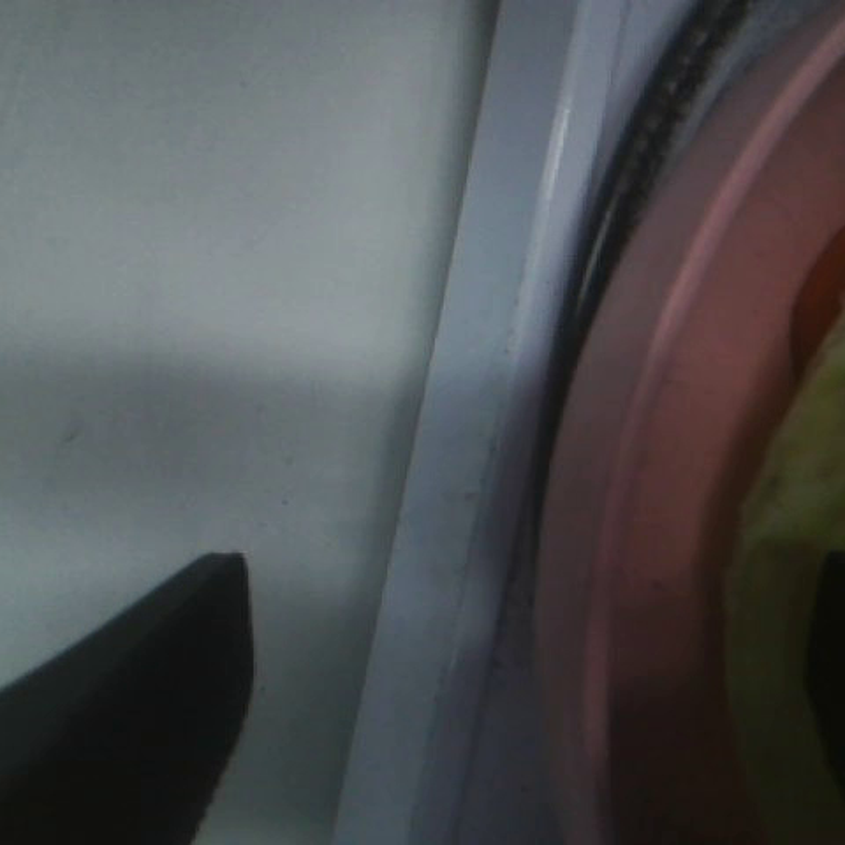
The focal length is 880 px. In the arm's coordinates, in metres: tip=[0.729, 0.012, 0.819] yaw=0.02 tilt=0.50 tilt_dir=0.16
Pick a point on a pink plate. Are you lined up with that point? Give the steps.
Pink plate: at (676, 442)
Going straight down, the gripper lands at: (364, 449)
Gap right in the image ≈ 0.026 m
Gap up in the image ≈ 0.019 m
Image right, in the arm's axes = (cos(yaw), sin(yaw)) = (cos(0.02), sin(0.02)) = (1.000, 0.020)
Image up, in the arm's axes = (-sin(yaw), cos(yaw)) = (-0.020, 1.000)
Move = gap right · image right + gap up · image up = 0.026 · (1.000, 0.020) + 0.019 · (-0.020, 1.000) = (0.026, 0.020) m
Target = tip + move = (0.729, 0.012) + (0.026, 0.020) = (0.755, 0.032) m
Length of the move = √(0.026² + 0.020²) = 0.033 m
Lined up (within 0.02 m)? 0.033 ≥ 0.02, so no
